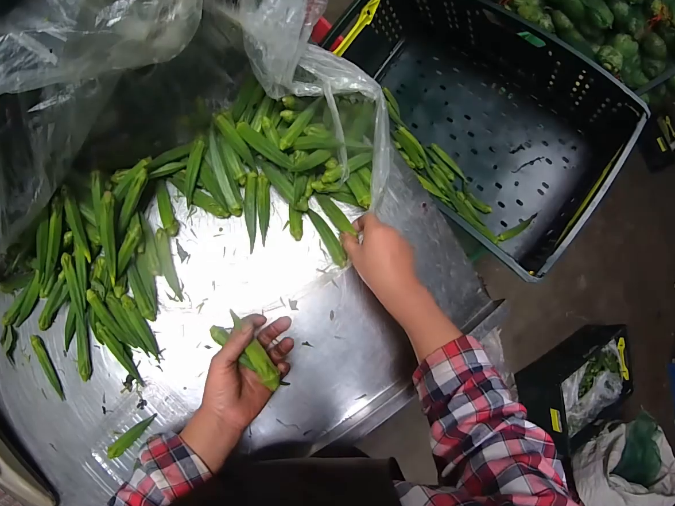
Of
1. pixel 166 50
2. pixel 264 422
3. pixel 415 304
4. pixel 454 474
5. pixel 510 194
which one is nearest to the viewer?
pixel 166 50

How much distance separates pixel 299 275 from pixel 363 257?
0.10m

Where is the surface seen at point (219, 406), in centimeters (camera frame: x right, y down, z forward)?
(-12.3, 15.8, 32.7)

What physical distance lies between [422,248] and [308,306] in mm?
191

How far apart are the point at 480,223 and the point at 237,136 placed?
56.7 centimetres

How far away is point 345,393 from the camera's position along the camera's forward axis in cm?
44.9

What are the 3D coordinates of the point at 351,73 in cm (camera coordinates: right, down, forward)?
(1.7, -21.6, 38.5)

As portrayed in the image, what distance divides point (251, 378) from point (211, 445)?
0.300 ft

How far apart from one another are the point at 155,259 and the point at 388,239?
0.29 meters

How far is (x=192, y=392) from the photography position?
0.41 meters

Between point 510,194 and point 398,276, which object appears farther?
point 510,194

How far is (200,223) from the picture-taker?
17.61 inches

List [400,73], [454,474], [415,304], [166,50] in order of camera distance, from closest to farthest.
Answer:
[166,50], [454,474], [415,304], [400,73]

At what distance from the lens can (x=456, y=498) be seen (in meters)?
0.20

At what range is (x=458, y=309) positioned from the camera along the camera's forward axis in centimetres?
50.9

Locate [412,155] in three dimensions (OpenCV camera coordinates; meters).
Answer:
(0.181, -0.236, 0.819)

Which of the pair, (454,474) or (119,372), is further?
(119,372)

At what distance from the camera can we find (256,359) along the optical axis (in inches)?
13.98

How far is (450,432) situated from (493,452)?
6.1cm

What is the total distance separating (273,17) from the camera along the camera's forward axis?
0.30 meters

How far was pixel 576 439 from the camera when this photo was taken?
110.8 cm

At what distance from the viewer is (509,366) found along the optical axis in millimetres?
1338
